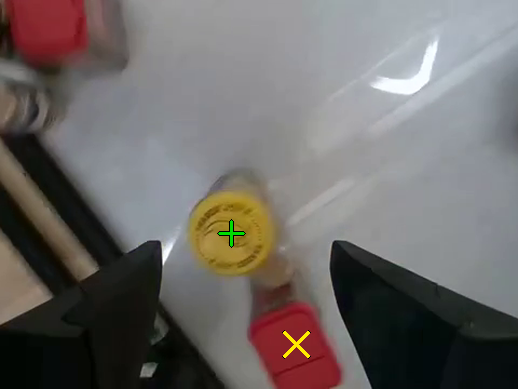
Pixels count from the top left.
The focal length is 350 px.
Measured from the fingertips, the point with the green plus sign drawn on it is 3 inches away.
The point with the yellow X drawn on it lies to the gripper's right.
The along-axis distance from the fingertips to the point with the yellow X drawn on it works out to 3 inches.
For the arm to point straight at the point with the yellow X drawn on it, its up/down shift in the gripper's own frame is 5 inches down.
